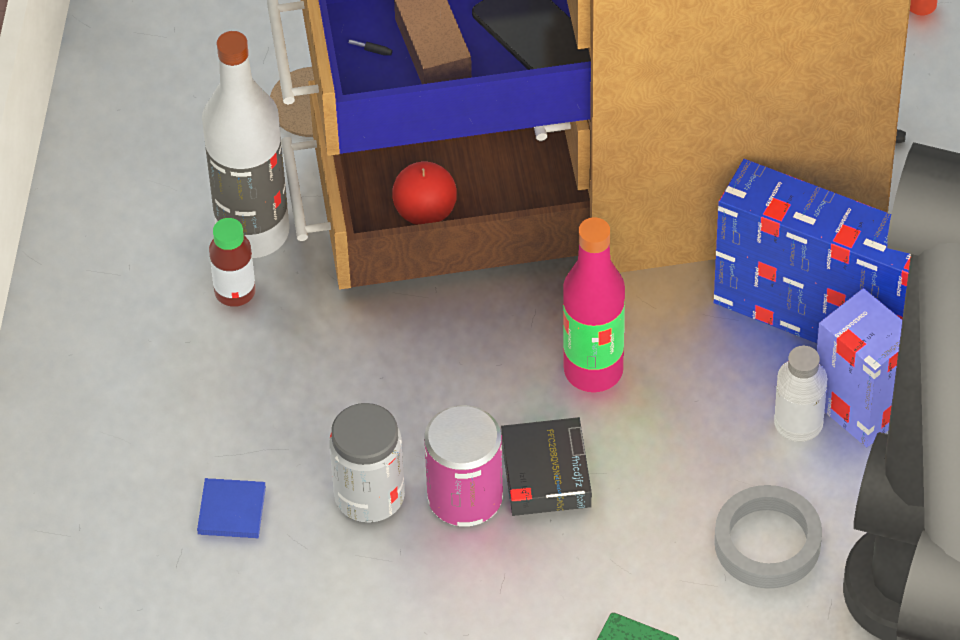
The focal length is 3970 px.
How far away does pixel 7,409 sit from the point where this was shot, in feet? Just the number.
Answer: 13.0
What's the camera's distance to the plug at 373,47, in feet? Just the number.
Answer: 12.8
The bottle at 800,395 from the box at 546,466, distance, in feet? Just the number.
Answer: 0.8
I want to know how far the box at 546,466 is from the camera. I need it in feet. Just the number.
Answer: 12.7
Need depth of the bottle at 800,395 from the camera. I need it in feet. Just the number.
Answer: 12.7
